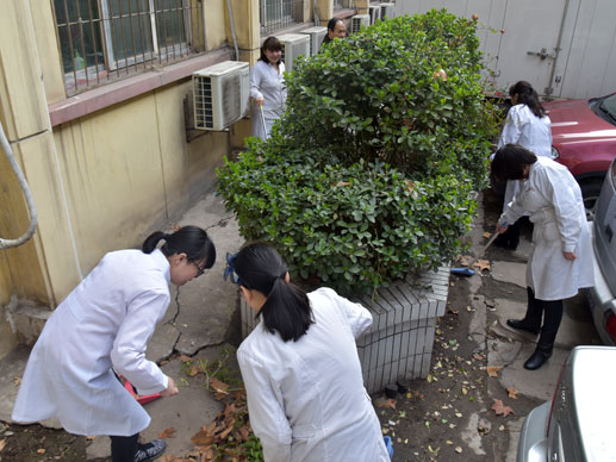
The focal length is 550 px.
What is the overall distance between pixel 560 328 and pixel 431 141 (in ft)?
7.32

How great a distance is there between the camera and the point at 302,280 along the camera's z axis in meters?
3.70

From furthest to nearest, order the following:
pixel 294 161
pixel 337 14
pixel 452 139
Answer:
pixel 337 14
pixel 452 139
pixel 294 161

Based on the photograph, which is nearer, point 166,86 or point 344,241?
point 344,241

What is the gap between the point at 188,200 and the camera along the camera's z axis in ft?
21.6

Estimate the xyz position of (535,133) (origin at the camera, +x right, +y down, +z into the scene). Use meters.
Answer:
(2.43, -1.04, 5.79)

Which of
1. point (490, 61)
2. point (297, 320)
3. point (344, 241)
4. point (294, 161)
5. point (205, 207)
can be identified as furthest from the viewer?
point (490, 61)

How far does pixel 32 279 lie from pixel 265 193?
1.82m

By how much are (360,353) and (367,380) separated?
32cm

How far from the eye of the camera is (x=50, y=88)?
13.6 feet

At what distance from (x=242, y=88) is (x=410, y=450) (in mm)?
4661

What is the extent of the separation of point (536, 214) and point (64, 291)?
3.58 m

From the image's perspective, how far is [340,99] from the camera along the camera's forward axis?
13.9ft

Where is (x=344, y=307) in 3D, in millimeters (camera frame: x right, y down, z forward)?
(161, 334, 2369)

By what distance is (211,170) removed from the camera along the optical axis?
23.1 feet

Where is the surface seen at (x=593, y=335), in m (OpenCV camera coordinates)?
(2.53, 0.92, 4.80)

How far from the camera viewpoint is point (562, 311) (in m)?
4.64

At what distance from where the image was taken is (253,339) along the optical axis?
211 centimetres

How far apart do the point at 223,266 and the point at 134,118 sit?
1656 millimetres

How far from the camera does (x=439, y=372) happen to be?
4254mm

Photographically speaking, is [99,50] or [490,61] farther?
[490,61]

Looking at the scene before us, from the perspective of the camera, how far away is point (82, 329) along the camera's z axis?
2.60 m

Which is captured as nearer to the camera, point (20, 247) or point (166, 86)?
point (20, 247)
